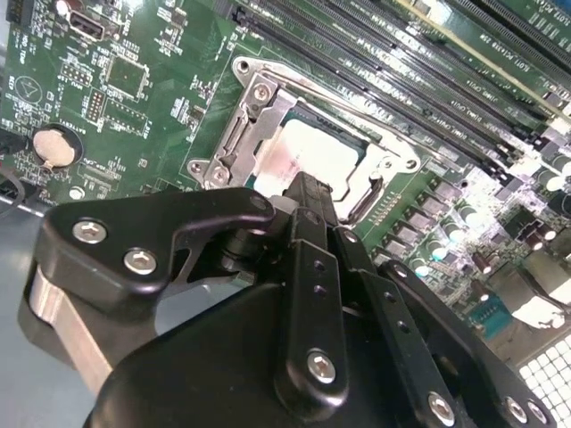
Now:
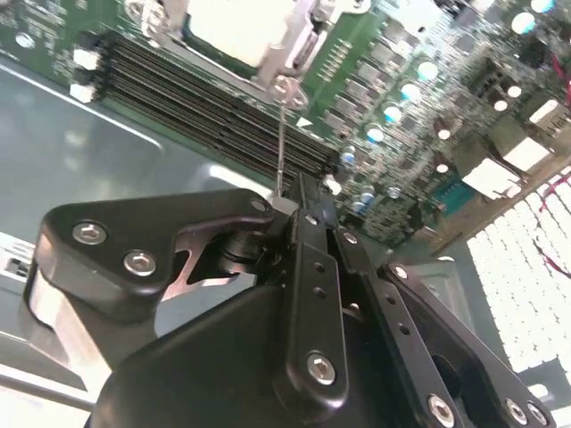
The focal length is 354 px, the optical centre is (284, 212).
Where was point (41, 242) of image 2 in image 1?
on the gripper
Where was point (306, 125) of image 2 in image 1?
hidden
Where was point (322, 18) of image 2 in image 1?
[378, 176]
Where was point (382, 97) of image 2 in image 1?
[426, 237]
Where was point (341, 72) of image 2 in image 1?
[390, 217]
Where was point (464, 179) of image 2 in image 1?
[513, 313]
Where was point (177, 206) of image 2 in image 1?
on the gripper
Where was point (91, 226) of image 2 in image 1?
on the gripper
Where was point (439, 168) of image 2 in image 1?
[482, 298]
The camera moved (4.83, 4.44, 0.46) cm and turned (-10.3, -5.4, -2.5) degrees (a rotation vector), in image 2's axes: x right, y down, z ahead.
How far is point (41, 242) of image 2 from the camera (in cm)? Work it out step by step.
Match in image 1: it moves with the camera, so can't triangulate
Depth ≈ 6.7 cm
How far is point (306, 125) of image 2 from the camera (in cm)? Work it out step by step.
Match in image 1: hidden, so can't triangulate
Depth ≈ 20.7 cm
